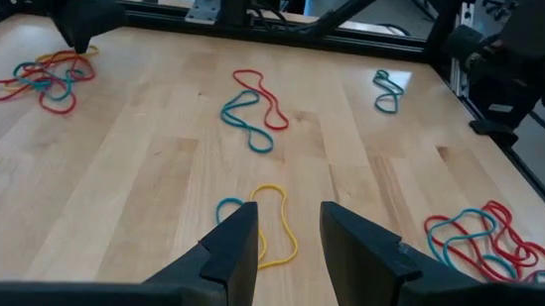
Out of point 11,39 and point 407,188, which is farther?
point 11,39

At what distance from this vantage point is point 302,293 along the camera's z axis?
22.8cm

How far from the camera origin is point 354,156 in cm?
36.0

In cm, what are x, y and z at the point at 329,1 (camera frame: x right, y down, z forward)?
(10.1, -27.4, 59.5)

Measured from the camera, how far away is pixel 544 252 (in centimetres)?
29.2

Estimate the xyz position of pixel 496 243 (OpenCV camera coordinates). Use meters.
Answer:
(0.201, 0.081, 0.291)

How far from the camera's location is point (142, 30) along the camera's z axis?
1.769 ft

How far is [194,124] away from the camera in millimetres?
363

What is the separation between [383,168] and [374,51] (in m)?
0.31

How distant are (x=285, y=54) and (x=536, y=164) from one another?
6.391 ft

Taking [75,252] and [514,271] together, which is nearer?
[75,252]

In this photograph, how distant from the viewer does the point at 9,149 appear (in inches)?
11.48

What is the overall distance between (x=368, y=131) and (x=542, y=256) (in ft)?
0.67

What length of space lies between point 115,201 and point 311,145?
8.21 inches

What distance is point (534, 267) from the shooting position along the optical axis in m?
0.28

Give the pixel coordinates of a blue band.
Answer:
(218,208)

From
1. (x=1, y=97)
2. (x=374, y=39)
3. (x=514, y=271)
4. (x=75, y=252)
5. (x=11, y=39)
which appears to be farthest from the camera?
(x=374, y=39)

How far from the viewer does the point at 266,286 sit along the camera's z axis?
0.23 metres
